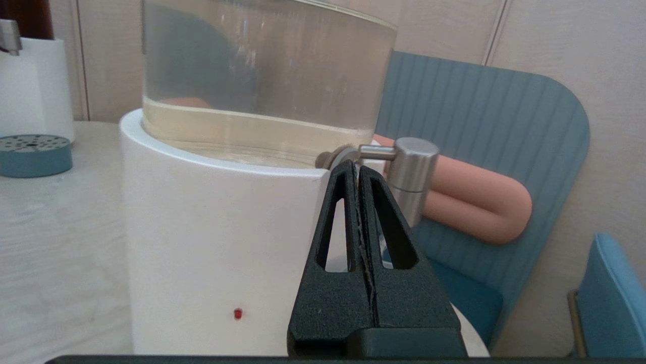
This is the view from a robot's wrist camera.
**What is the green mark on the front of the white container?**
The mark on the white container is red, not green, and it is just a small spot.

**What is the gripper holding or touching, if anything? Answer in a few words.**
Apparently a small metal tap

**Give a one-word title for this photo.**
Dispenser

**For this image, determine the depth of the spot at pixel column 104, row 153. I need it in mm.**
836

